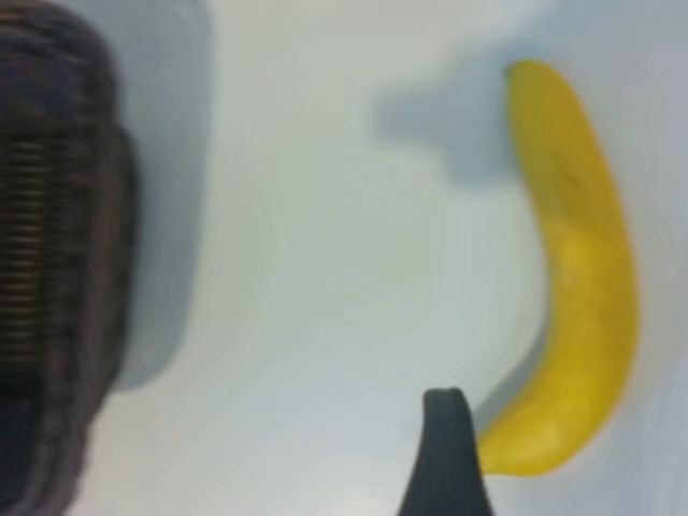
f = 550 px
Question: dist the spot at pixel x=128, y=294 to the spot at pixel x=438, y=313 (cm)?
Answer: 19.4 centimetres

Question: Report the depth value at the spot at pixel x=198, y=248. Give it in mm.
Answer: 354 millimetres

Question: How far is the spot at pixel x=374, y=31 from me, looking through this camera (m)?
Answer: 0.353 metres

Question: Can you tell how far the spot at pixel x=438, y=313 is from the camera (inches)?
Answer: 12.7 inches

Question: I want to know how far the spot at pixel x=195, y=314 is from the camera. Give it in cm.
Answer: 34.6 centimetres

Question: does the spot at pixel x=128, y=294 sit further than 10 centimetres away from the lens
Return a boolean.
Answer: true

